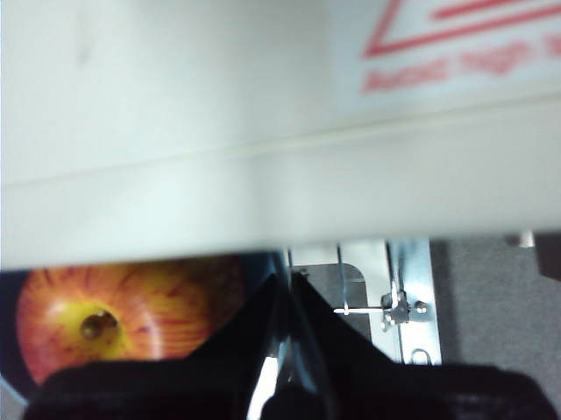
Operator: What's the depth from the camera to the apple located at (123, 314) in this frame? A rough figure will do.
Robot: 12 cm
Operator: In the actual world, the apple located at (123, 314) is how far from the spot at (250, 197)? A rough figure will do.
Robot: 8 cm
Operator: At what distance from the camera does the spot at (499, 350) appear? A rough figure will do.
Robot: 22 cm
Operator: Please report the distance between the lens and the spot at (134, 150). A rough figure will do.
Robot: 6 cm
